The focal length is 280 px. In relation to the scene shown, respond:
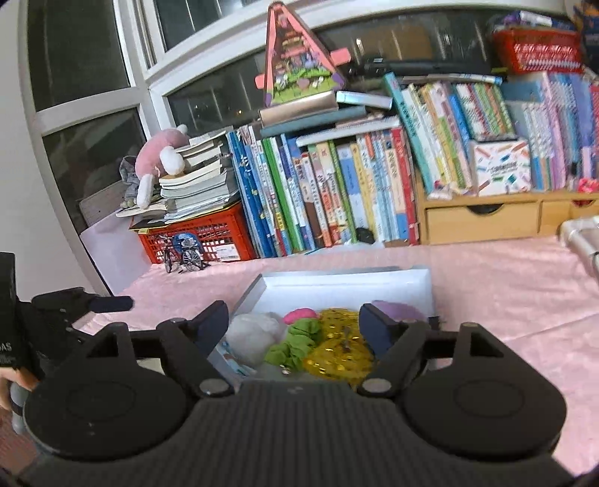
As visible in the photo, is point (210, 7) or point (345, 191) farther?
point (210, 7)

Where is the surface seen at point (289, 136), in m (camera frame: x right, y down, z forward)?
(-0.013, -0.203, 0.526)

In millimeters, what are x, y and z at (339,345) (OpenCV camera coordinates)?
(49, 120, 298)

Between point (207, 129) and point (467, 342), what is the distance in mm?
982

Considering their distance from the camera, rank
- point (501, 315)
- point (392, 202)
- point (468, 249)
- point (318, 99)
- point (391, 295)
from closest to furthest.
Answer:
point (501, 315) → point (391, 295) → point (468, 249) → point (318, 99) → point (392, 202)

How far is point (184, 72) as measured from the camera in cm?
69.7

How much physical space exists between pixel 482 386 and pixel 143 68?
1056mm

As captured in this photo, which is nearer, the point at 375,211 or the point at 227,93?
the point at 375,211

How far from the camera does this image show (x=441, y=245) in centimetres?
48.1

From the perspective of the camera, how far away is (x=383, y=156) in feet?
1.623

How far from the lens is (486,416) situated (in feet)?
0.129

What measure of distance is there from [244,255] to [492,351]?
0.595 meters

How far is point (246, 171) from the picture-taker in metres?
0.557

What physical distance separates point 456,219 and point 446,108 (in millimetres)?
211

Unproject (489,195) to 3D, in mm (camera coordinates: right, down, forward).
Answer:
(355, -80, 419)

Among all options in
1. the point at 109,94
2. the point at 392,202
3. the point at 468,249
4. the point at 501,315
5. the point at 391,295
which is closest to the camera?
the point at 501,315

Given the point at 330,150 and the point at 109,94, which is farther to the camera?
the point at 109,94

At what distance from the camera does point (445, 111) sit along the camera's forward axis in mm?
433

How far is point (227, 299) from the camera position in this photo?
20.47 inches

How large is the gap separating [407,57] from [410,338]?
0.747 m

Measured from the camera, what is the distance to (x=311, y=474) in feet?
0.108

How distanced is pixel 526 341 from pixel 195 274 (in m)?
0.676

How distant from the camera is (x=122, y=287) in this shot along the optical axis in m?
0.677
